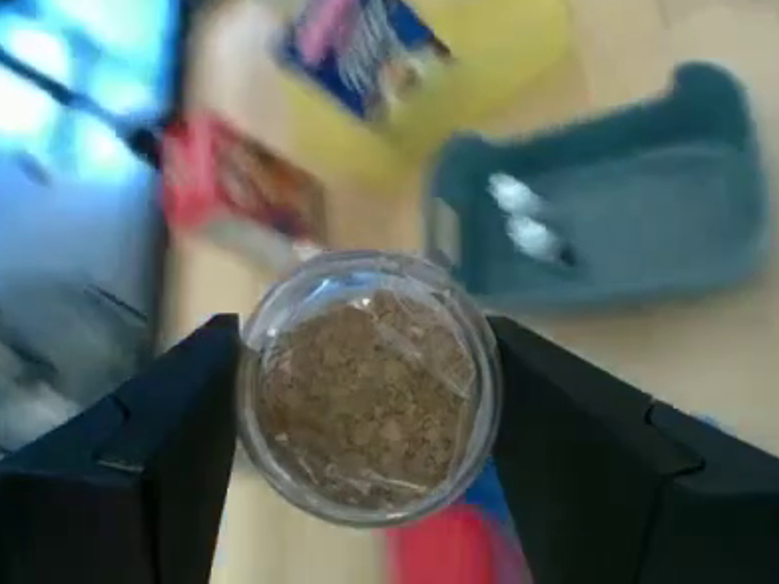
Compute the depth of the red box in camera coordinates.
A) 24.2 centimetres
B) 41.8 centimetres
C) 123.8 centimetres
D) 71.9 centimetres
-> B
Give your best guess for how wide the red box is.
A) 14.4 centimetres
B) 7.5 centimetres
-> B
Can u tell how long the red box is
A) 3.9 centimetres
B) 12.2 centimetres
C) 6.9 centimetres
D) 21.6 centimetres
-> B
